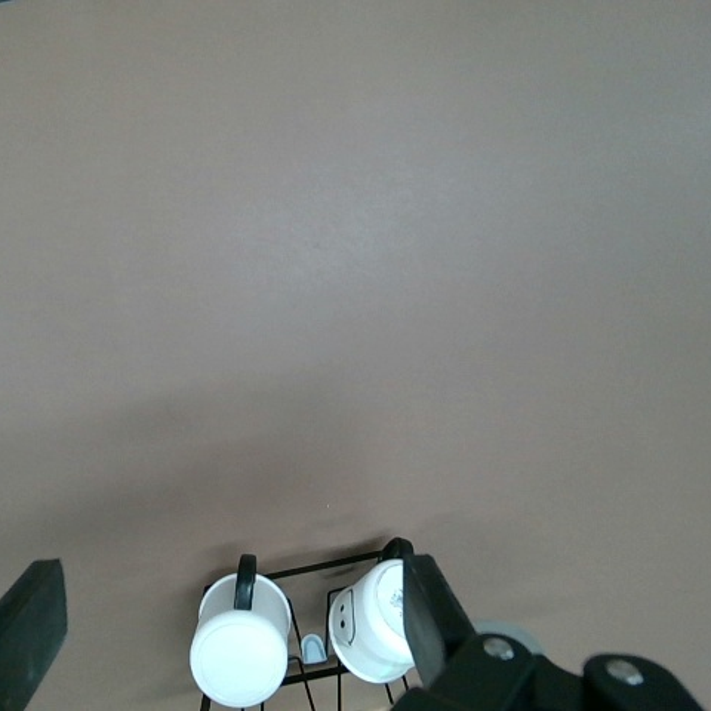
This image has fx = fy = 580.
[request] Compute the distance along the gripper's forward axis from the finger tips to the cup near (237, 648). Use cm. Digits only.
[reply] 29.8
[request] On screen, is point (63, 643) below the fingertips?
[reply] yes
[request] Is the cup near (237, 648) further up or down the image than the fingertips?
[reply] down
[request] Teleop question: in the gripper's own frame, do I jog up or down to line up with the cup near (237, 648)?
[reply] down
